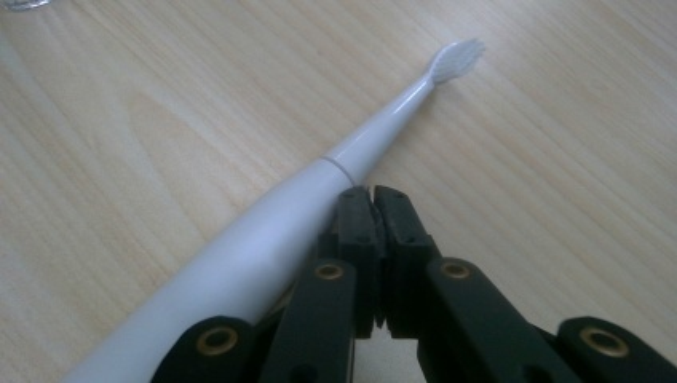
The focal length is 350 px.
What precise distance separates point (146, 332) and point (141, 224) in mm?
43

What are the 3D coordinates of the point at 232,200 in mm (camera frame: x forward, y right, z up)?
(118, -36, -3)

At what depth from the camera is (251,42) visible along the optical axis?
0.460ft

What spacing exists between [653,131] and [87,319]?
0.833 feet

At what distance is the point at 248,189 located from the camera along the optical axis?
12.0 cm

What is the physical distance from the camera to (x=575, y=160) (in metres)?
0.16

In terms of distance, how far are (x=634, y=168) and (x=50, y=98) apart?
24.4cm

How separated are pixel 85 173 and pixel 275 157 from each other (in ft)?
0.20

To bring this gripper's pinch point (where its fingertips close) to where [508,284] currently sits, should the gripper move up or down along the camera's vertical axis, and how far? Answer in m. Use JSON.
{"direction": "down", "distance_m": 0.029}

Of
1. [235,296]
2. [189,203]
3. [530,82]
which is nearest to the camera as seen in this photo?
[235,296]

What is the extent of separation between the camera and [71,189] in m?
0.11

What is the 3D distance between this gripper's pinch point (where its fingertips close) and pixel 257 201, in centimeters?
3.7

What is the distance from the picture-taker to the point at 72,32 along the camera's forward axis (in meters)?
0.12

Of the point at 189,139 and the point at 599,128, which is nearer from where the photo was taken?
the point at 189,139

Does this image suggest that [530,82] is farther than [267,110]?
Yes

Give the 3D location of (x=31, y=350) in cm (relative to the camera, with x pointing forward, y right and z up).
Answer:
(9.3, -8.3, -4.3)

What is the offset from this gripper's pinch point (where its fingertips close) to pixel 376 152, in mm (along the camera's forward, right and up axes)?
(20, 6, 21)

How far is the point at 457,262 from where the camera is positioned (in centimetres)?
7.2

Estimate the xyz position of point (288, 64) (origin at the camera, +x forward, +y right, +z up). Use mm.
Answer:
(140, -20, 51)

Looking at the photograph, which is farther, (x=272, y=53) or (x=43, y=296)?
(x=272, y=53)

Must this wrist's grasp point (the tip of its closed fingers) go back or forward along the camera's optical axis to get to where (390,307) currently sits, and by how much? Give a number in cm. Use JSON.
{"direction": "back", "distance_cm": 3.6}

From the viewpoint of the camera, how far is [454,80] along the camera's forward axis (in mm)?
157

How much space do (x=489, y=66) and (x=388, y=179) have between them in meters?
0.08

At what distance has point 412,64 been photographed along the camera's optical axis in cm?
15.4

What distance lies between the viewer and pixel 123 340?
0.08 meters

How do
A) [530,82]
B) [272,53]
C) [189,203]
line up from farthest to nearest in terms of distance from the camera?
1. [530,82]
2. [272,53]
3. [189,203]

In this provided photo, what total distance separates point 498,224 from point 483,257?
0.02m
